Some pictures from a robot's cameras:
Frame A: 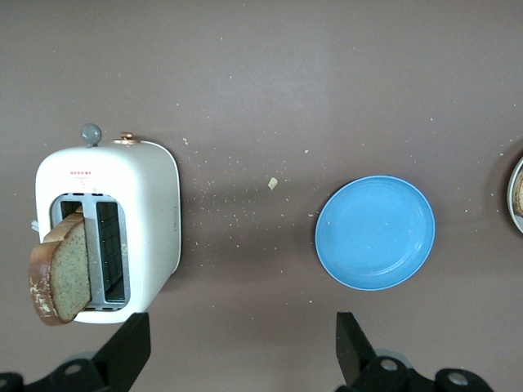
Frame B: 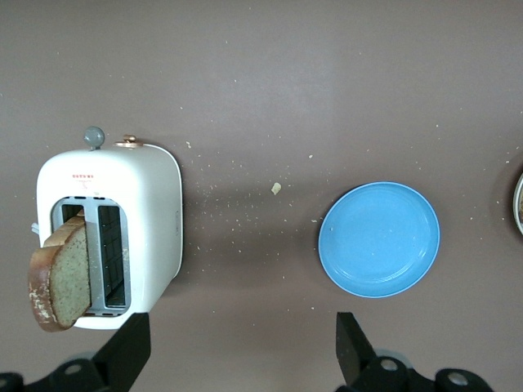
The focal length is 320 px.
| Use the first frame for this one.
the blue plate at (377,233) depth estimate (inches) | 21.2 |
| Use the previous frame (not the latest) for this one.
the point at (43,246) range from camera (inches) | 12.5 |
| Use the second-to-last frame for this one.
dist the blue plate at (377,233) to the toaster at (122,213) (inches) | 15.7 |
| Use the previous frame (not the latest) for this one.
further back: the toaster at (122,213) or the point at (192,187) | point at (192,187) |
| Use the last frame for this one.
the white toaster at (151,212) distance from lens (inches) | 15.1 |
